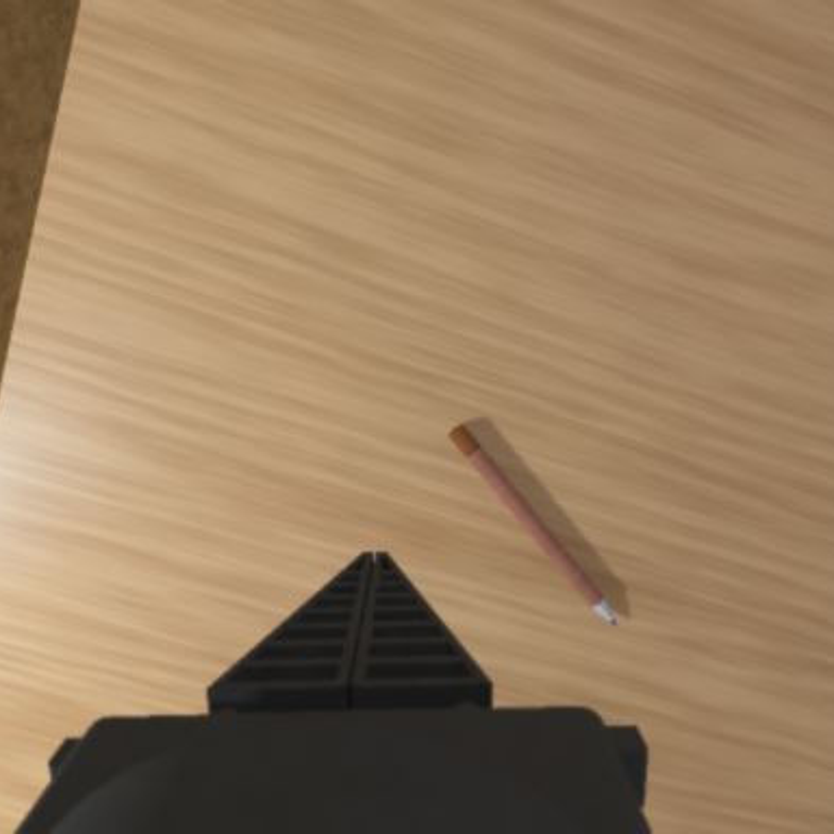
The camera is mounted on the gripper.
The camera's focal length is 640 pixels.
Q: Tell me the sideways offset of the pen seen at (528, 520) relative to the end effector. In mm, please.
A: Right by 69 millimeters
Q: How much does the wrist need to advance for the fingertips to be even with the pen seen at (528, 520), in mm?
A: Approx. 153 millimeters
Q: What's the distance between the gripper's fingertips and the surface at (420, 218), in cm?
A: Approx. 19.0 centimeters
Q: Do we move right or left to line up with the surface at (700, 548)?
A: Right
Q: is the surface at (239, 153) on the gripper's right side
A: No
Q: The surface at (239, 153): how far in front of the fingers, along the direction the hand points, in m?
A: Approx. 0.160 meters
